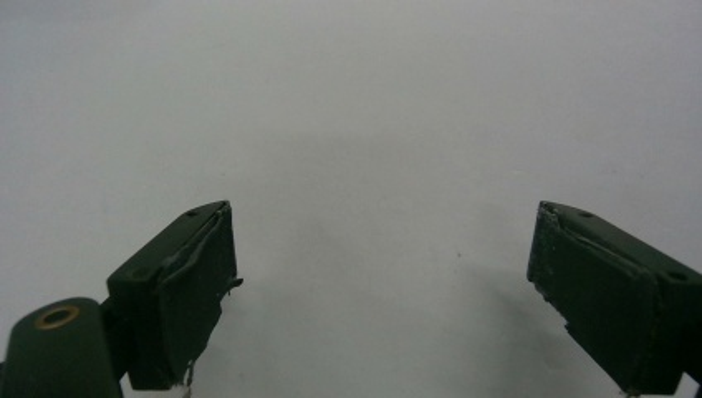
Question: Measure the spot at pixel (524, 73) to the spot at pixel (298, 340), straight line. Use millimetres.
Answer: 160 mm

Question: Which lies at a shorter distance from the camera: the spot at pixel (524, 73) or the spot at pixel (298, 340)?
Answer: The spot at pixel (298, 340)

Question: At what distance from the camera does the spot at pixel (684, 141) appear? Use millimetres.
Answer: 152 mm

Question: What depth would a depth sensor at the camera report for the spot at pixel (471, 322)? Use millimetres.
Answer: 115 mm

